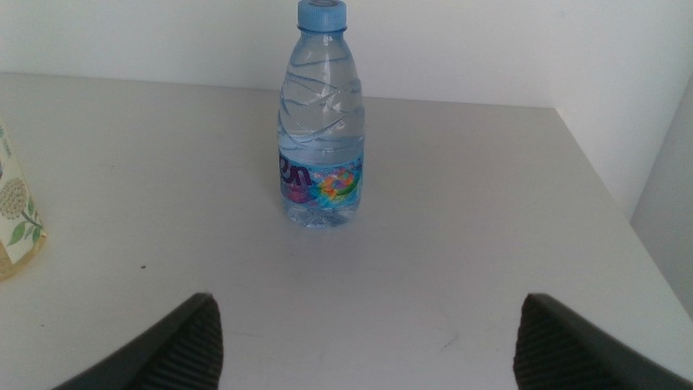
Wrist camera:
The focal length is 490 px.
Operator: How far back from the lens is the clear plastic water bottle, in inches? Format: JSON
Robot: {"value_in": 13.2}
